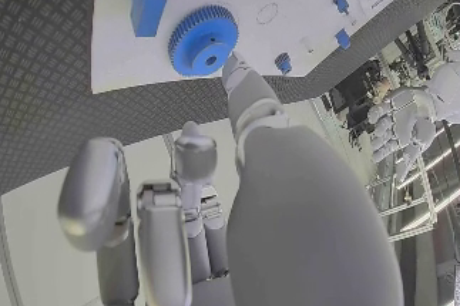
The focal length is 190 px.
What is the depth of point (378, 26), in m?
0.337
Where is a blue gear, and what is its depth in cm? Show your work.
Pixel: (207, 37)
Edge pixels: (176, 69), (230, 15)
Apparent size = √((230 − 176)² + (69 − 15)²) = 76 px
Physical size ≈ 5.6 cm
Depth = focal length × physical size / apparent size = 190 × 5.6 / 76 = 14.0 cm
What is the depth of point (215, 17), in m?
0.125
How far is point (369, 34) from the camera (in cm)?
36.5
